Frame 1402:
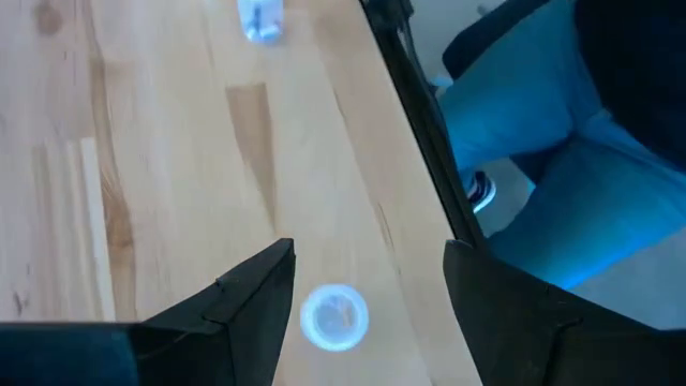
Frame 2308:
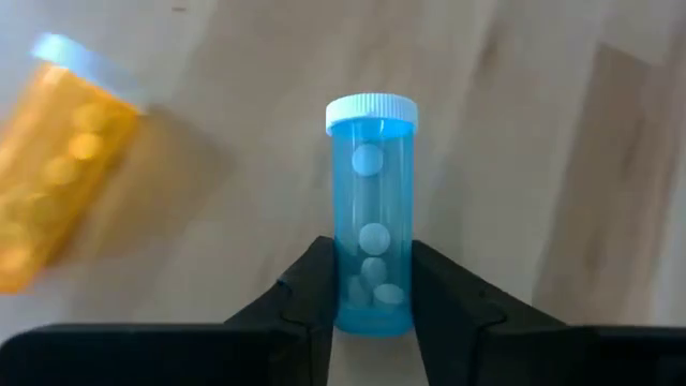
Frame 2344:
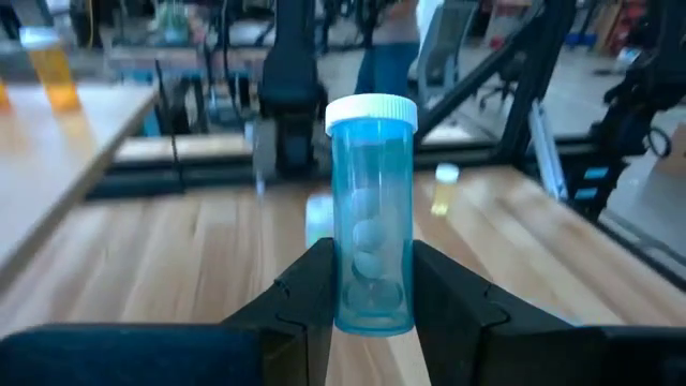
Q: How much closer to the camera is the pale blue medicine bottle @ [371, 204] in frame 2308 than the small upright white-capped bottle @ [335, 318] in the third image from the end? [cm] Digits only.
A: 13.3
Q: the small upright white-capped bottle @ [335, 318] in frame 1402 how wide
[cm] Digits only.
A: 4.3
